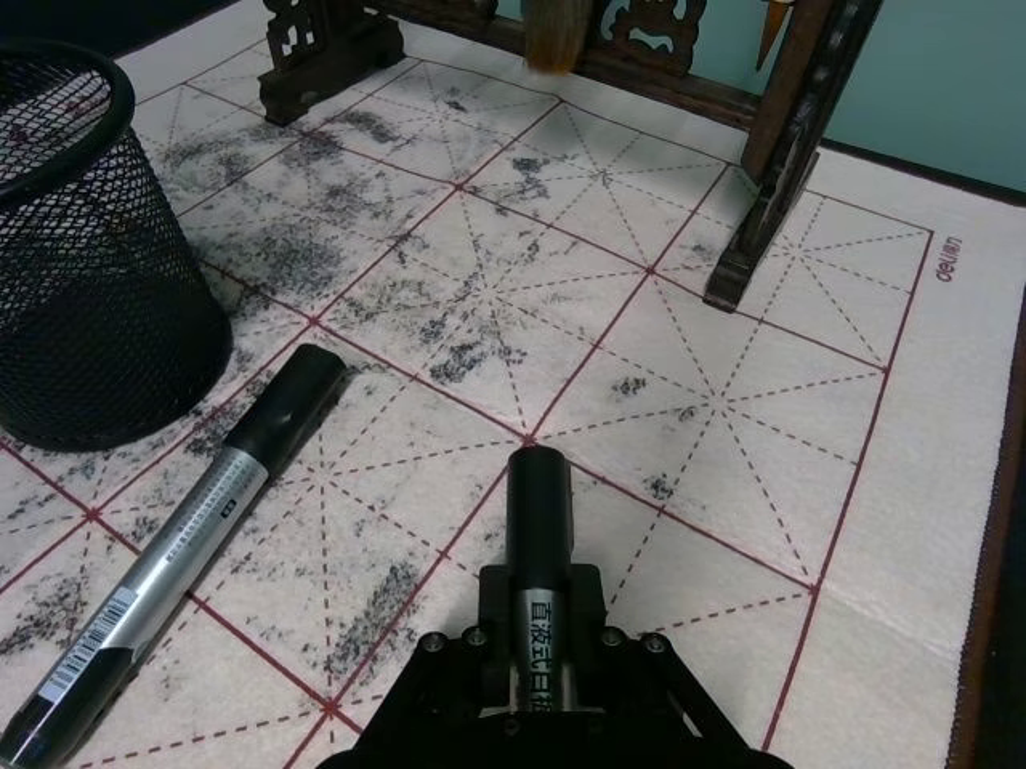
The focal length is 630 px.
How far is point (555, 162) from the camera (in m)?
0.313
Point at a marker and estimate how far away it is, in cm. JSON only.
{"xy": [273, 431], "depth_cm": 19.9}
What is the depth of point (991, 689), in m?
0.166
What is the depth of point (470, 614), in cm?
17.9
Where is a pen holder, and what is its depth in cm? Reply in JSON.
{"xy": [116, 332], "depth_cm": 18.5}
